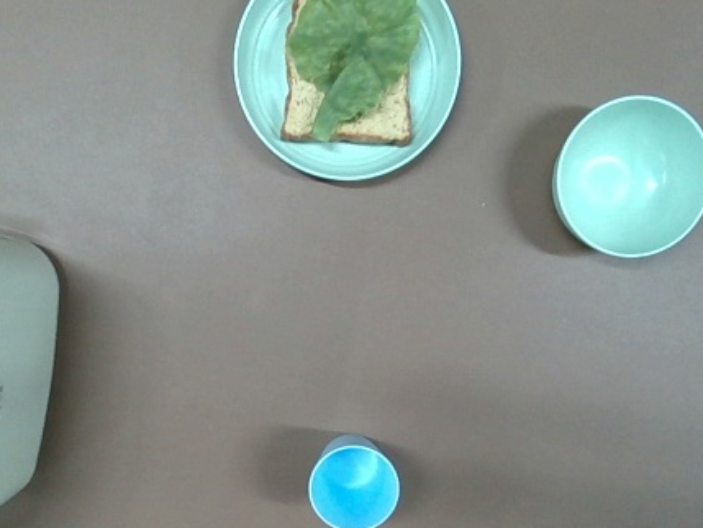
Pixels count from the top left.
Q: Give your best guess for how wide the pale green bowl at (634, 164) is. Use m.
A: In reality, the pale green bowl at (634, 164) is 0.14 m wide.
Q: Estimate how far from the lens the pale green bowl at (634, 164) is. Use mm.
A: The pale green bowl at (634, 164) has a depth from the camera of 577 mm.
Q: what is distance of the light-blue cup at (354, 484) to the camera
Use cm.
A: Measured from the camera, the light-blue cup at (354, 484) is 61 cm away.
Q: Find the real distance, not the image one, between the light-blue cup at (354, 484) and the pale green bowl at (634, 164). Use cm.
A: The Euclidean distance from the light-blue cup at (354, 484) to the pale green bowl at (634, 164) measures 39 cm.
